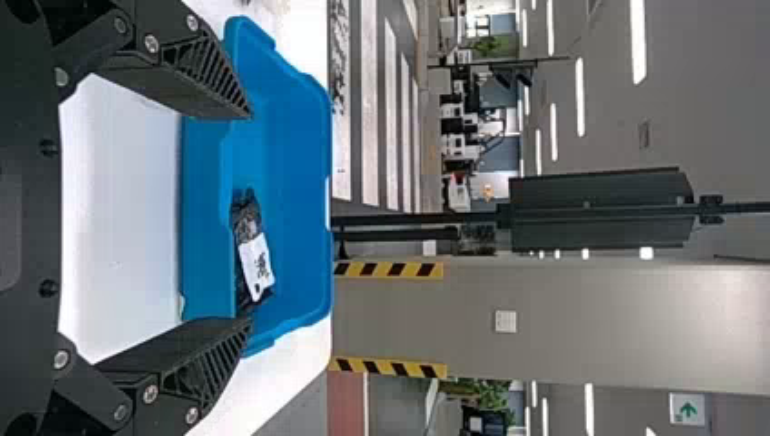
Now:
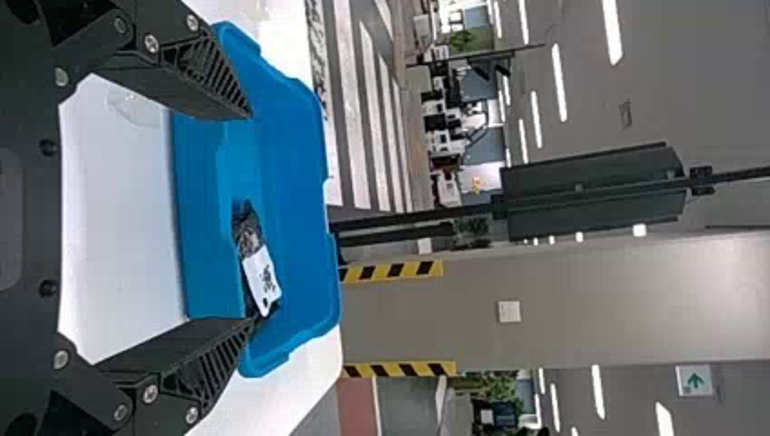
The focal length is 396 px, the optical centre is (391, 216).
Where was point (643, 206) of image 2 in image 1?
[650, 229]
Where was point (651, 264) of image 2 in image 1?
[653, 288]
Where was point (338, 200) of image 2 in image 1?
[347, 194]
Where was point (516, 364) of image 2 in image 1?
[510, 375]
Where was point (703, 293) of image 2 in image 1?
[703, 322]
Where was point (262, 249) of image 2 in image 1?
[259, 237]
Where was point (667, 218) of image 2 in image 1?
[673, 244]
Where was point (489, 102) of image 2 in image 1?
[507, 110]
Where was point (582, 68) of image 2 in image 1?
[604, 84]
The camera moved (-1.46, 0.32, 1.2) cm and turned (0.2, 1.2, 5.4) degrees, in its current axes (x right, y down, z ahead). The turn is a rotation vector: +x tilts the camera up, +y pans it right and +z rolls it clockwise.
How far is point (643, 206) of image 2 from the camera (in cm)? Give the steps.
In image 1: (650, 229)
Lens distortion: small
Corrected for the turn = (650, 229) rotated by (-0.2, -1.2, -5.4) degrees = (638, 206)
Disparity in x = 638 − 643 = -5 px, too small to triangulate
Depth by eye ≈ 163.6 cm
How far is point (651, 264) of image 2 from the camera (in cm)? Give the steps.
In image 1: (653, 288)
Lens distortion: small
Corrected for the turn = (653, 288) rotated by (-0.2, -1.2, -5.4) degrees = (647, 264)
Disparity in x = 647 − 651 = -4 px, too small to triangulate
Depth by eye ≈ 222.9 cm
